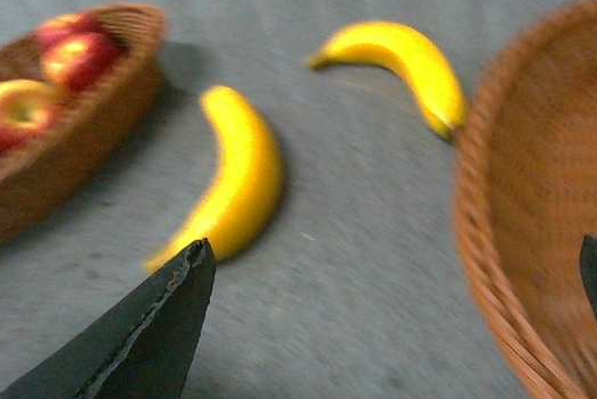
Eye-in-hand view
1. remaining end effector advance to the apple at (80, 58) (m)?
0.321 meters
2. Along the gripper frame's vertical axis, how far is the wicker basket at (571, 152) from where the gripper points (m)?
down: 0.076 meters
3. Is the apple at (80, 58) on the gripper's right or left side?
left
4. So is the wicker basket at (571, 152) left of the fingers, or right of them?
right
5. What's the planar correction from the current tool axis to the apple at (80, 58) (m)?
left: 0.255 meters / down: 0.067 meters
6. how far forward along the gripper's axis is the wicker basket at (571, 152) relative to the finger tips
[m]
0.168 meters
